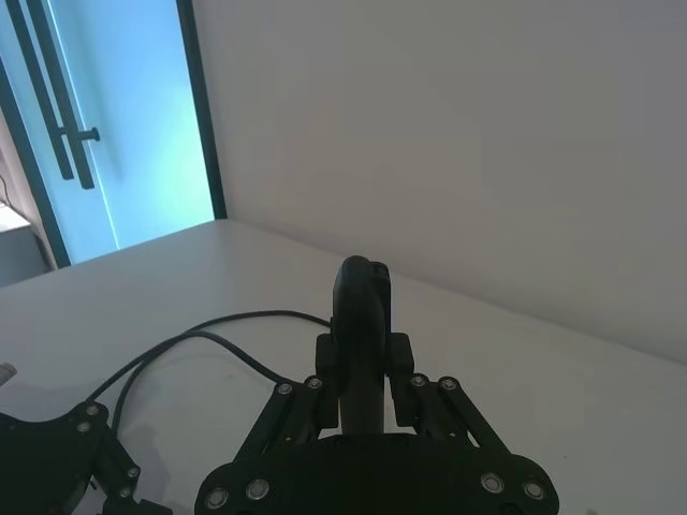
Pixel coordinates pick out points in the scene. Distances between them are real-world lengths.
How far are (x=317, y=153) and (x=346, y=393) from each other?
19.12 inches

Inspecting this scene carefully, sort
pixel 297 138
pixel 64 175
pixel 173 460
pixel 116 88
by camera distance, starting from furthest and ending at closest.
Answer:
pixel 64 175 → pixel 116 88 → pixel 297 138 → pixel 173 460

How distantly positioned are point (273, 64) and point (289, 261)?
0.924 ft

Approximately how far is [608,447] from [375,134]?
395 millimetres

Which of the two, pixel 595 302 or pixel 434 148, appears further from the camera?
pixel 434 148

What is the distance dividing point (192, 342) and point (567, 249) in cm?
38.2

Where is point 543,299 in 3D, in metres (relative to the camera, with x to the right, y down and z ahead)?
(0.210, 0.045, 0.446)

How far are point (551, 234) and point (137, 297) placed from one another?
0.467m

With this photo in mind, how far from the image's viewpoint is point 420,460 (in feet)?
0.351

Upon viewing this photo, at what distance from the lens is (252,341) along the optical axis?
0.417 m

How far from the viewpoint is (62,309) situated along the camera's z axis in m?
0.486

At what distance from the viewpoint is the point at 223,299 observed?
0.489 metres

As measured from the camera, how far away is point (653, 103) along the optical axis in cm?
32.5

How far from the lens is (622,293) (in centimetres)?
38.9

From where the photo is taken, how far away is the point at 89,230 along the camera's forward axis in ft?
4.878

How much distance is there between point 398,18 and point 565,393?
15.62 inches

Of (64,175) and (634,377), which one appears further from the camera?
(64,175)

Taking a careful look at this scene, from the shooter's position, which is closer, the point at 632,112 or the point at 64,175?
the point at 632,112

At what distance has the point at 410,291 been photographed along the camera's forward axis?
0.489 m

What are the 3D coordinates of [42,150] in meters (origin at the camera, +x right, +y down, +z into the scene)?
(-1.081, -0.381, 1.489)

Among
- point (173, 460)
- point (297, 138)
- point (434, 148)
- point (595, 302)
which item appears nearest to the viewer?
point (173, 460)

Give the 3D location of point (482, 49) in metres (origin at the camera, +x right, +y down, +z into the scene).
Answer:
(0.130, -0.197, 0.397)

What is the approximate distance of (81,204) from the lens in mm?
1439
